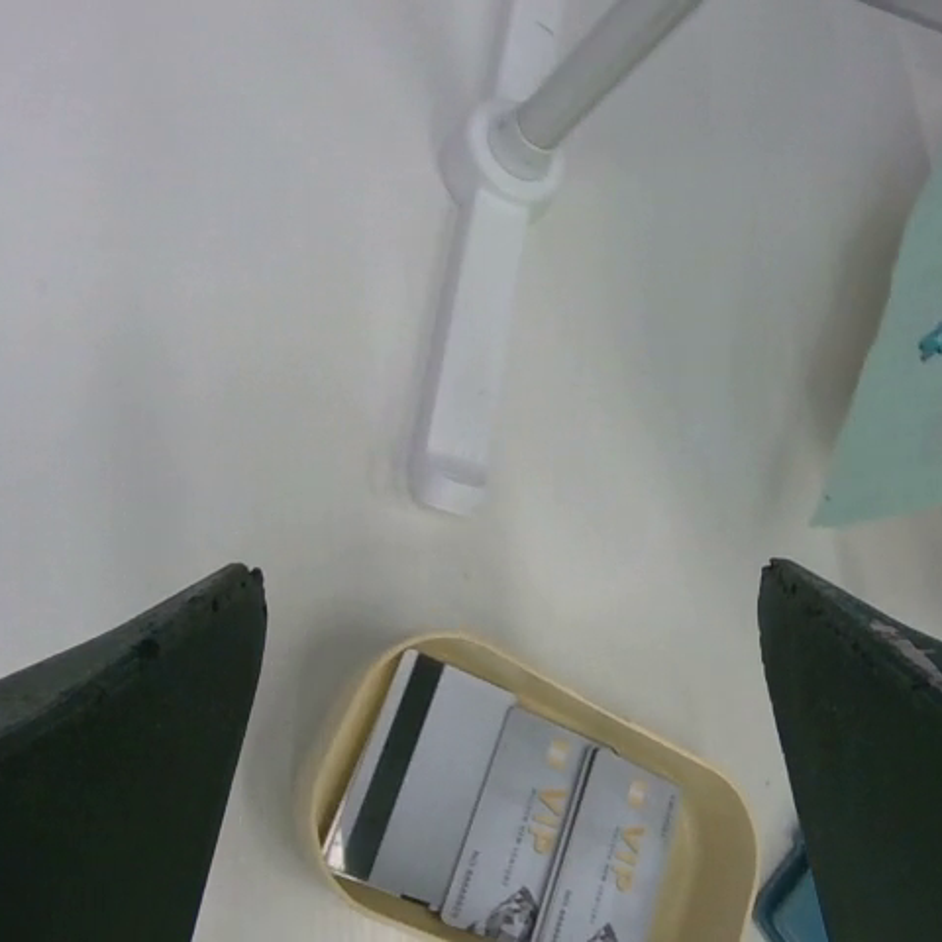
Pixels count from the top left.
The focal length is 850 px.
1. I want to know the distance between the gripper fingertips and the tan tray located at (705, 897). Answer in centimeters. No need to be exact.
approx. 29 cm
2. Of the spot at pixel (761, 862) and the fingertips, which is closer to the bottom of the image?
the spot at pixel (761, 862)
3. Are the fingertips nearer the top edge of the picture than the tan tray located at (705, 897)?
yes
